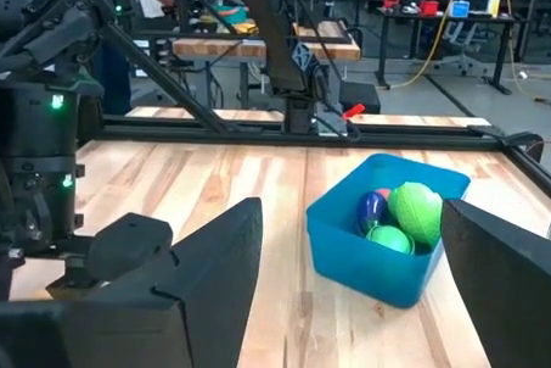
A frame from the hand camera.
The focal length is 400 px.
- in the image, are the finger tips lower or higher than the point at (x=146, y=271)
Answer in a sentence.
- The finger tips are higher in the image.
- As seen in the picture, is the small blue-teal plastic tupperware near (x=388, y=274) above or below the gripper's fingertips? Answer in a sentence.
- The small blue-teal plastic tupperware near (x=388, y=274) appears below the gripper's fingertips in the picture.
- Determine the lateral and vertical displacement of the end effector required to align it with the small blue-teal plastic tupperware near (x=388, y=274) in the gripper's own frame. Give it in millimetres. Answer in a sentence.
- The alignment correction needed for the small blue-teal plastic tupperware near (x=388, y=274) in the end effector's frame is 44 millimetres right and 173 millimetres down.
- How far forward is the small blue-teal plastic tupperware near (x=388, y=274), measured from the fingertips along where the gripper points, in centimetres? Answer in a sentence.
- The forward offset of the small blue-teal plastic tupperware near (x=388, y=274) from the gripper's fingertips along the gripper's pointing direction is 18.9 centimetres.
